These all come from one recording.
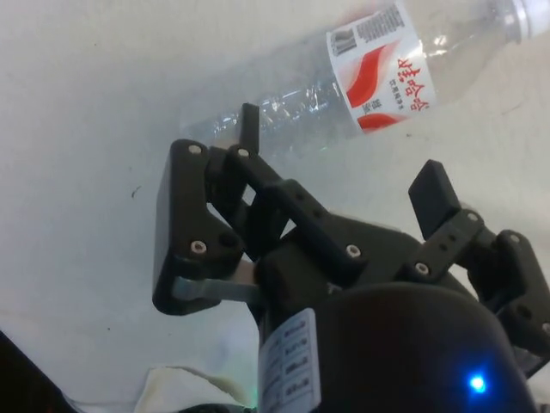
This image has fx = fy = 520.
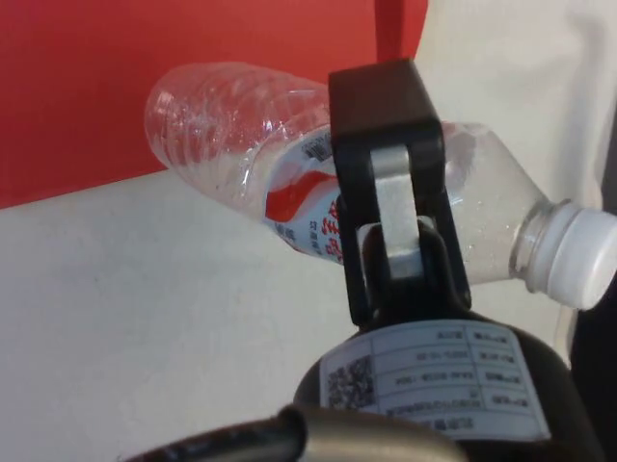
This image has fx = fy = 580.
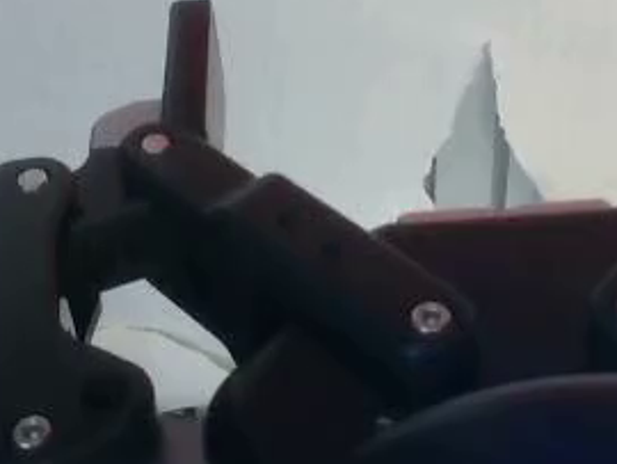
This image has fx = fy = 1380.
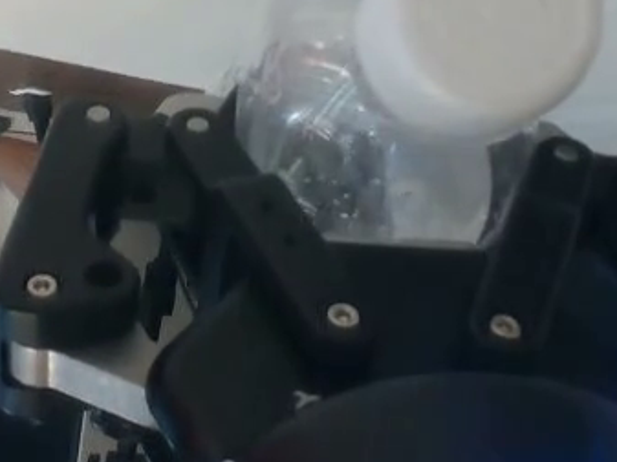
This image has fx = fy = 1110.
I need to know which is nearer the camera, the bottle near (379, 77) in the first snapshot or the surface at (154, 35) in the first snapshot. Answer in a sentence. That would be the bottle near (379, 77) in the first snapshot.
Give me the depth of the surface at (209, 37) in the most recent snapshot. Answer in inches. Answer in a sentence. It's 21.3 inches away.
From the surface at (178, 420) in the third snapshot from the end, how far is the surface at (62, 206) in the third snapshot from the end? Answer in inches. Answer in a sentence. They're about 11.4 inches apart.
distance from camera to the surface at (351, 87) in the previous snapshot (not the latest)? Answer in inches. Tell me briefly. Maybe 28.0 inches.
